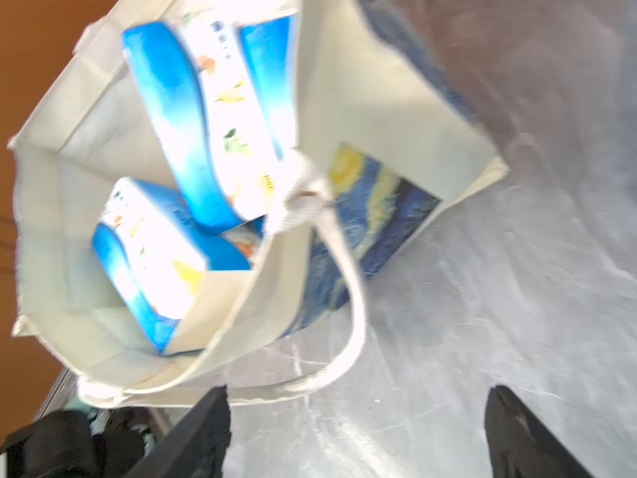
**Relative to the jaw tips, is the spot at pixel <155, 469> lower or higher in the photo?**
Lower.

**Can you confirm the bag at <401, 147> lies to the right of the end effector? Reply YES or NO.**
YES.

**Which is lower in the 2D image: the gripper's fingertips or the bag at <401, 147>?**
The gripper's fingertips.

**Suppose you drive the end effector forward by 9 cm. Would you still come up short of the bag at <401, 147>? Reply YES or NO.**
YES.

